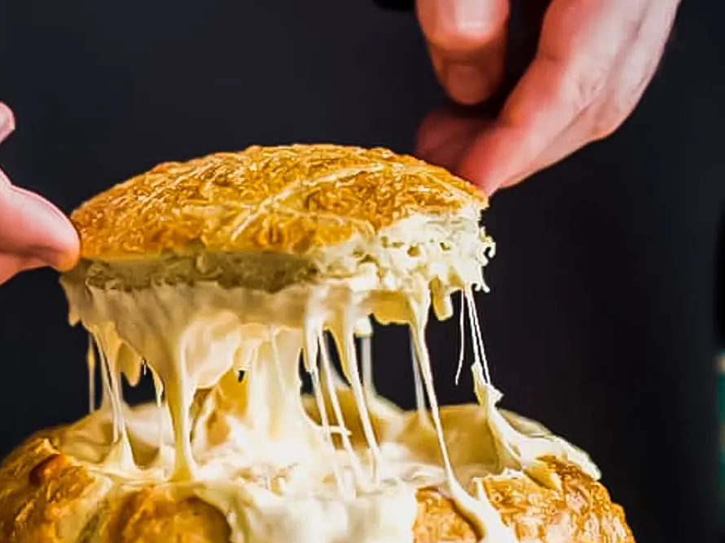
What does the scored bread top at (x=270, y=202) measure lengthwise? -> Estimated 4.2 inches.
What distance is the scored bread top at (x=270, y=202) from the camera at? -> It's roughly 26.8 inches from the lens.
